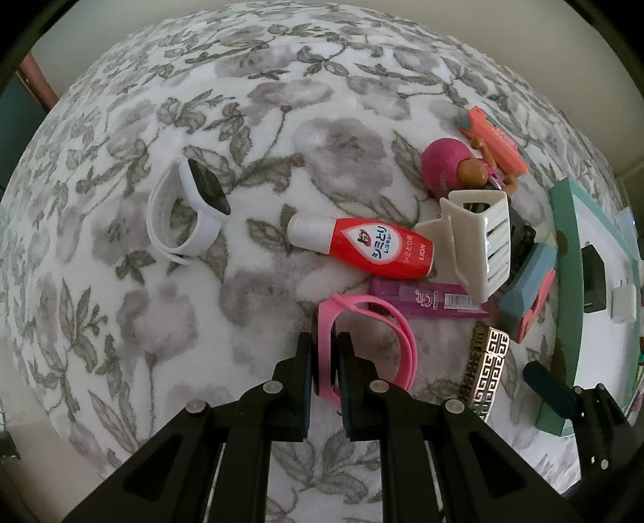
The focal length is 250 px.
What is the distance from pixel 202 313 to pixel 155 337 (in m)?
0.037

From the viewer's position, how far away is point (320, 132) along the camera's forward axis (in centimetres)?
15.1

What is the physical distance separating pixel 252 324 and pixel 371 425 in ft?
0.271

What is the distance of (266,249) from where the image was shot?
5.26 inches

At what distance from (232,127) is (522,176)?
0.251 meters

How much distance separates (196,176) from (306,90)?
0.124 m

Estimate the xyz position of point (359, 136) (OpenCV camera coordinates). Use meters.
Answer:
(0.027, -0.098, 0.152)

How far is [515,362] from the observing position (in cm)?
12.8

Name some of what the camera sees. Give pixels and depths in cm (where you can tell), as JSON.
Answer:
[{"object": "red bottle", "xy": [370, 250], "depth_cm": 11.7}, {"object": "pink band", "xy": [387, 334]}, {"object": "white smartwatch", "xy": [189, 213]}]

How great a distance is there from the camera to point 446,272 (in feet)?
0.447

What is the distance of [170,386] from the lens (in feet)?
0.380

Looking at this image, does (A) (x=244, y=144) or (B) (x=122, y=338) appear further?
(A) (x=244, y=144)

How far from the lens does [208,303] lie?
12.6 centimetres

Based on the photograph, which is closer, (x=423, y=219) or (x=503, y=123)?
(x=423, y=219)

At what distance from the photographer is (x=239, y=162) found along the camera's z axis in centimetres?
14.4

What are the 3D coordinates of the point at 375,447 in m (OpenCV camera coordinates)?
(0.031, 0.098, 0.115)

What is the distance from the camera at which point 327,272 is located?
0.435 ft

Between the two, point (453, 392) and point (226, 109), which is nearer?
point (453, 392)
